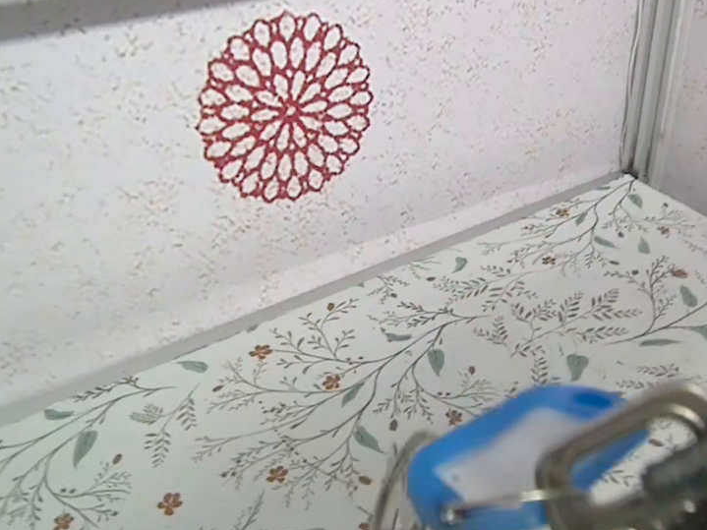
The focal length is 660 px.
Q: distance from camera to pixel 32,437 in millimetres?
A: 553
Q: I want to know how far pixel 18,10 is from the camera. Report lengths in millimetres.
A: 477
Q: the depth at pixel 494,21 in millimetres?
A: 656
Q: Using depth, how far is pixel 258,261 from pixel 32,437 in millimetres?
A: 228
Q: Report the depth value at pixel 80,449. Report lengths in millimetres.
A: 539
Q: Camera-to-pixel 230,61 range in millimetres?
A: 561
Q: From this vantage point, how far off is pixel 258,261 in millimetres?
A: 664
